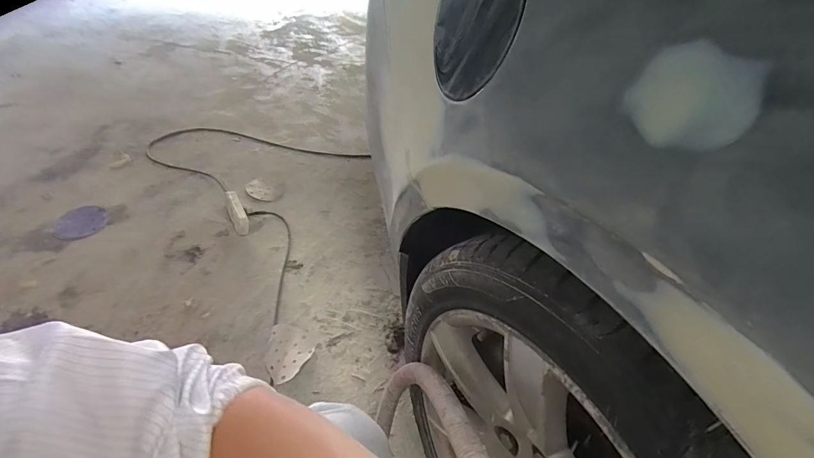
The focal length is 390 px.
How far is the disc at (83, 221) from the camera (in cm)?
123.8
